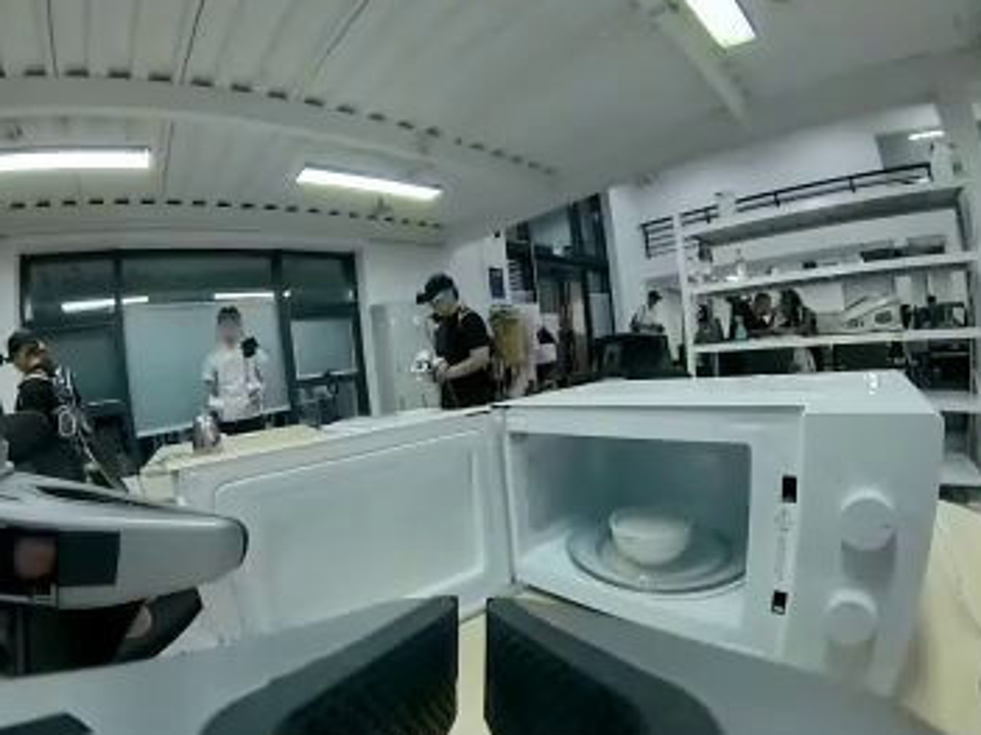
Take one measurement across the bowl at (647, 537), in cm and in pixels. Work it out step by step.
Actual span ≈ 8.7 cm
Opposite edges: (610, 533), (685, 546)
Apparent span = √((685 - 610)² + (546 - 533)²) = 76 px
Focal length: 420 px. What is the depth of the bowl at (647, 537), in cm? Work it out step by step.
Depth = focal length × actual span / apparent span = 420 × 8.7 / 76 = 48.1 cm
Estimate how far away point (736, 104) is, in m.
2.388
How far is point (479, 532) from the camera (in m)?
0.511
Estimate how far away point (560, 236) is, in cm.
532.1
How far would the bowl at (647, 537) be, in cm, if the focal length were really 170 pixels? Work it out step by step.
Depth = focal length × actual span / apparent span = 170 × 8.7 / 76 = 19.5 cm
